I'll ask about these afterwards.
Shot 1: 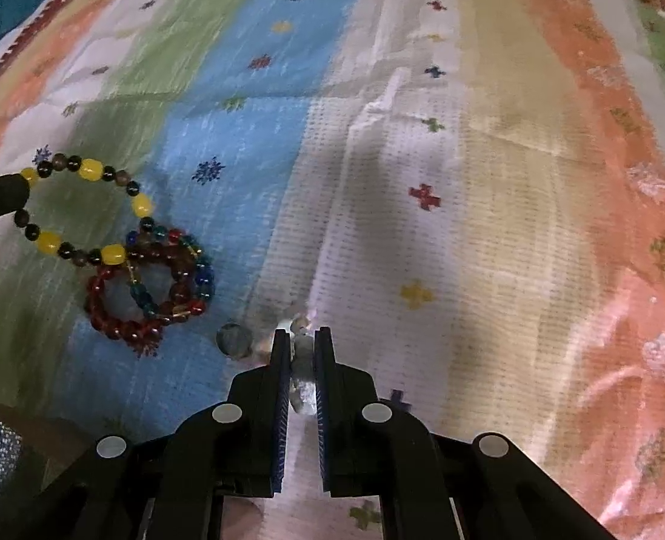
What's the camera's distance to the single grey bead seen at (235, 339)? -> Roughly 19.0 centimeters.
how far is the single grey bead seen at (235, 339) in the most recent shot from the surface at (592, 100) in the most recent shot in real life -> Roughly 33.6 centimeters.
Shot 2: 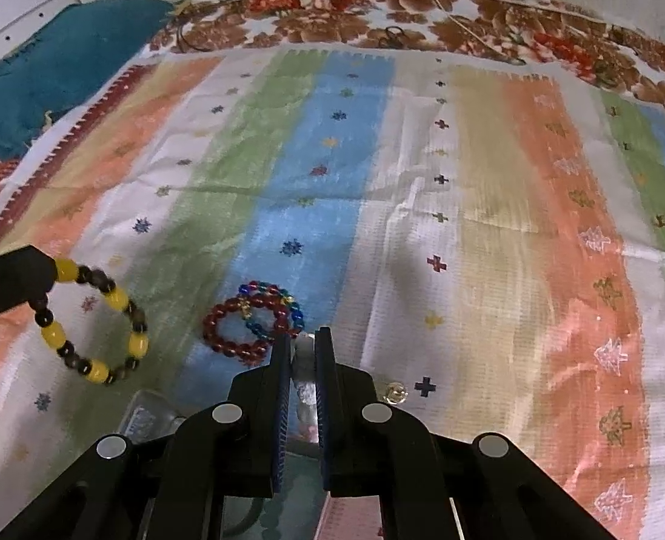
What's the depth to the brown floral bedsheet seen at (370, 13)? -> Roughly 68.8 centimeters.
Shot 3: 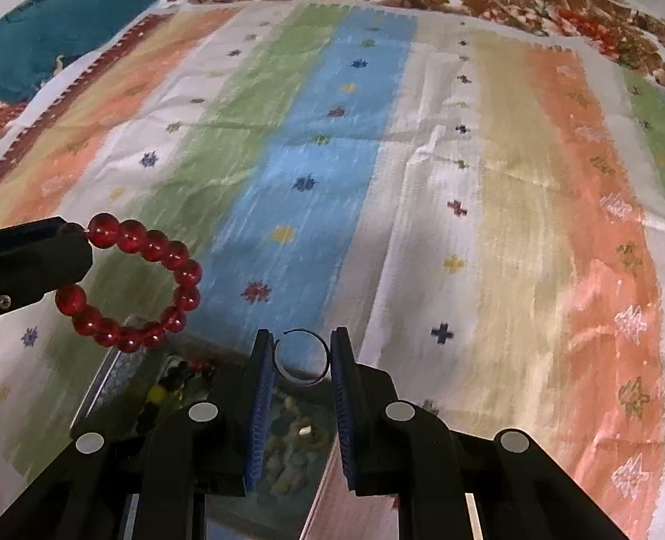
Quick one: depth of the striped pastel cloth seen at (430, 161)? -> Roughly 34.0 centimeters.
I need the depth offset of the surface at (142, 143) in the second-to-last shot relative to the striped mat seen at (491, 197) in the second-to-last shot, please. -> Roughly 11.8 centimeters.
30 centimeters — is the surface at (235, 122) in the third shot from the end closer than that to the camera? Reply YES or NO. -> YES.
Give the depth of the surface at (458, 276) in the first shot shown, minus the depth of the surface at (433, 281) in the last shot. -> -8.6 centimeters.
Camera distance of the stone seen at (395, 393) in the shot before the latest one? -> Roughly 27.3 centimeters.
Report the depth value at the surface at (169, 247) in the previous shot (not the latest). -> Roughly 37.7 centimeters.
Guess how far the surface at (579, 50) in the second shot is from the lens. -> Roughly 55.9 centimeters.
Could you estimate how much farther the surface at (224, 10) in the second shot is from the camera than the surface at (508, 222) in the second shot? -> Roughly 40.2 centimeters.
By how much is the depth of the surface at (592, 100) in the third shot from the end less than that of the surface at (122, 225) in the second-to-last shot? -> 15.6 centimeters.
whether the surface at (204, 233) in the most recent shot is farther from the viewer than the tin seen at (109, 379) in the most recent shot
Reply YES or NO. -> YES.
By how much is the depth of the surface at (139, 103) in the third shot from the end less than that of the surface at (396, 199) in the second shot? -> 11.9 centimeters.
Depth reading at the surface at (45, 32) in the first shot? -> Roughly 36.0 centimeters.
